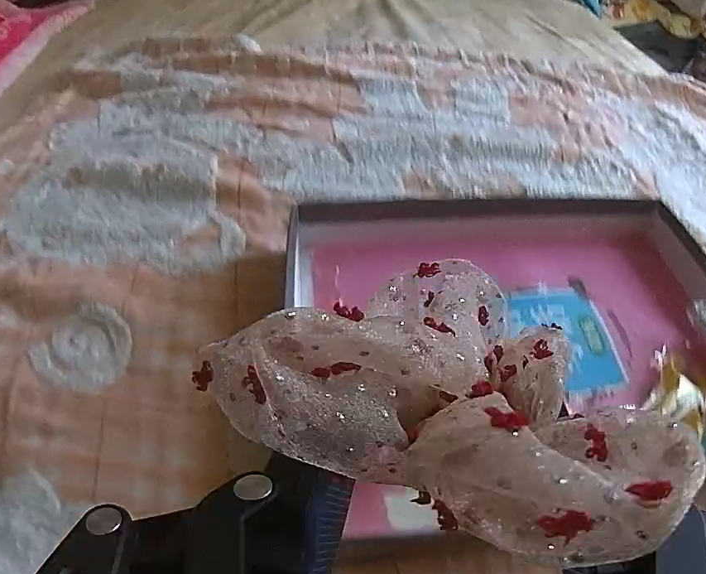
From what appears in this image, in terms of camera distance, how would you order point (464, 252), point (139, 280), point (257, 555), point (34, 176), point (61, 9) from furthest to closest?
point (61, 9), point (34, 176), point (464, 252), point (139, 280), point (257, 555)

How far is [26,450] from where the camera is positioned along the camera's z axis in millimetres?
244

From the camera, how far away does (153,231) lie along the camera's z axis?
1.220ft

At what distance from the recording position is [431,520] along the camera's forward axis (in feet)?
0.753

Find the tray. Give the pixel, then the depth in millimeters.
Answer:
(641, 273), 352 millimeters

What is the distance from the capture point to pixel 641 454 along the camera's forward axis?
7.3 centimetres

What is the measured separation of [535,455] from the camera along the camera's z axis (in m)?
0.071

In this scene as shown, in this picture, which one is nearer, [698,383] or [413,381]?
[413,381]

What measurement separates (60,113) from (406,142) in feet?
1.359

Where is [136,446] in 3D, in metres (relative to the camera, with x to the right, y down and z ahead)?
(-0.121, 0.086, 0.253)

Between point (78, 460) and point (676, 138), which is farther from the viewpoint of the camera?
point (676, 138)

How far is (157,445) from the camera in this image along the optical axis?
0.254 m

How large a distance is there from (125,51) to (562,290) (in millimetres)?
673

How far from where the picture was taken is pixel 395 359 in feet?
0.315

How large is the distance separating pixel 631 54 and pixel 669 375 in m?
0.762

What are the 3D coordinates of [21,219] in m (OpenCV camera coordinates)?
(-0.301, -0.056, 0.384)

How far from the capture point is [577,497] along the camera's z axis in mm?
64

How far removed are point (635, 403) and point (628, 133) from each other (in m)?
0.397
